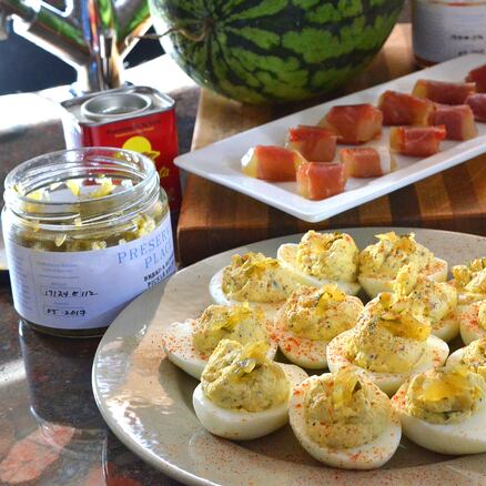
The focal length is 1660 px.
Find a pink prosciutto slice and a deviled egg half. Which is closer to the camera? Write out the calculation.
Pink prosciutto slice: pixel (272, 163), depth ≈ 102.3 cm
Deviled egg half: pixel (387, 344), depth ≈ 82.1 cm
Depths: 82.1 < 102.3
Closer to the camera: deviled egg half
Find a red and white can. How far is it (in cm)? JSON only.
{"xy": [129, 129], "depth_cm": 97.6}
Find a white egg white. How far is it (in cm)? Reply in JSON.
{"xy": [388, 378], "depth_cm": 81.6}
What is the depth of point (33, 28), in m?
1.050
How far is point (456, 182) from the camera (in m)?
1.035
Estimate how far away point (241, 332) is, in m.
0.837
